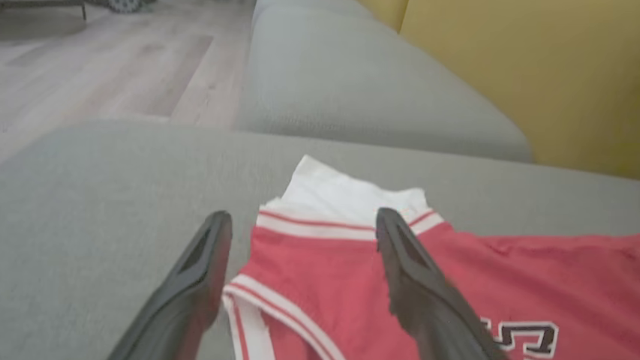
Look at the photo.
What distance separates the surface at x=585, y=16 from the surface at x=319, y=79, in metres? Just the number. 0.517
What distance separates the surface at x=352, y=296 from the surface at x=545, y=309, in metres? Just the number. 0.146
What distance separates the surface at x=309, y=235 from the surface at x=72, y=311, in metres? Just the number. 0.167
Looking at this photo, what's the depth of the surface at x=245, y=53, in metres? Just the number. 2.044
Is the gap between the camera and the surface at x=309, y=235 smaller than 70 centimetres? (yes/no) Yes
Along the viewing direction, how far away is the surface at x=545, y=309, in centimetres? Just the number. 27.2
